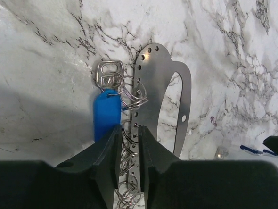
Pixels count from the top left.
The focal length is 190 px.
Which object has the greater depth, the point at (225, 50) or the point at (98, 128)?
point at (225, 50)

From this vantage point, how far off is the blue-headed key @ (107, 115), in centimeters? Number only.
14.0

The blue-headed key @ (107, 115) and the point at (80, 64): distance, in centimeters? Number only.
4.2

